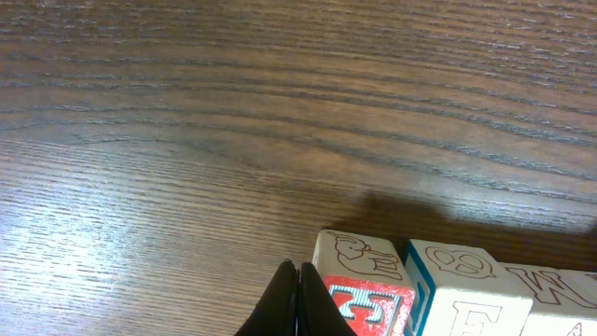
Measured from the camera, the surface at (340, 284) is 93 millimeters away.
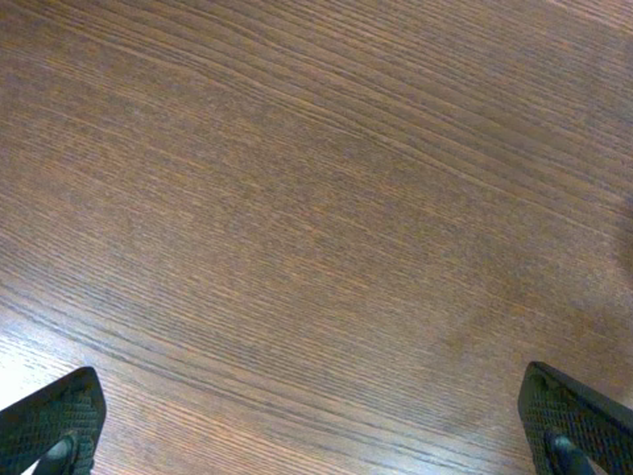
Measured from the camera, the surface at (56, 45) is 235 millimeters away.
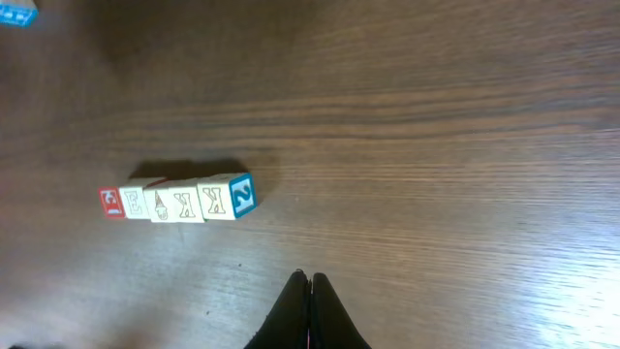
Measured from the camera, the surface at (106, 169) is 324 millimeters away.
